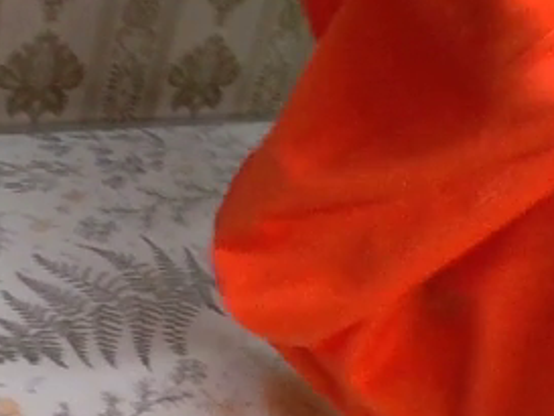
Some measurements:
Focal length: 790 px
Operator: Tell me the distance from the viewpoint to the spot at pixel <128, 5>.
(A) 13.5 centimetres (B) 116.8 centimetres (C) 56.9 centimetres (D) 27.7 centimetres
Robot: (C) 56.9 centimetres
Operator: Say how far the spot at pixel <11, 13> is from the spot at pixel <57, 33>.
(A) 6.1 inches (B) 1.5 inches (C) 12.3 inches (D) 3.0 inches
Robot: (B) 1.5 inches
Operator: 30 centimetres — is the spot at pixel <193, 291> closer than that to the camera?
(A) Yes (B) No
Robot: (B) No
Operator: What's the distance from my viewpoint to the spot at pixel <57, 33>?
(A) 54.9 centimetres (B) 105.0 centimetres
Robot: (A) 54.9 centimetres
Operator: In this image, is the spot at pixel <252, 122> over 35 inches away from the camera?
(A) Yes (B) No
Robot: (B) No
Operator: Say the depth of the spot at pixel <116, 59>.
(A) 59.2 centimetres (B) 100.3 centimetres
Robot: (A) 59.2 centimetres
